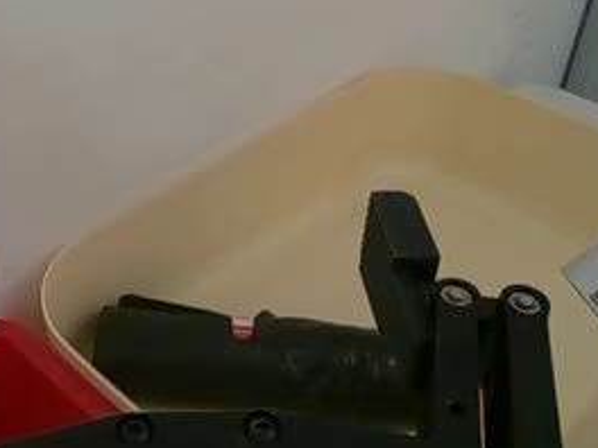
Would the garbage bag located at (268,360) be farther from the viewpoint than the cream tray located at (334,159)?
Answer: no
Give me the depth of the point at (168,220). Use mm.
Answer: 456 mm
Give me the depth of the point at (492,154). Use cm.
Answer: 58.9 cm
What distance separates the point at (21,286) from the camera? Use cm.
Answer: 39.4 cm
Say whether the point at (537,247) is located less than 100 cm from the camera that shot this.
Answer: yes
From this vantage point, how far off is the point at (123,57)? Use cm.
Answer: 37.6 cm
